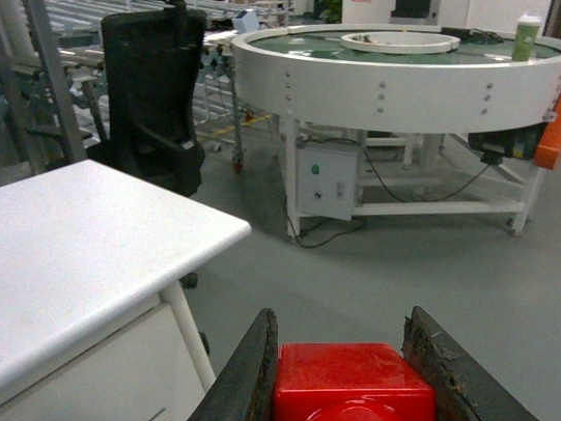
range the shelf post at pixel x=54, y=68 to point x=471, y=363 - 131.4 centimetres
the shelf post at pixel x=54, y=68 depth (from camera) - 115.5 centimetres
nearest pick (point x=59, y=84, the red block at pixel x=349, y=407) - the red block at pixel x=349, y=407
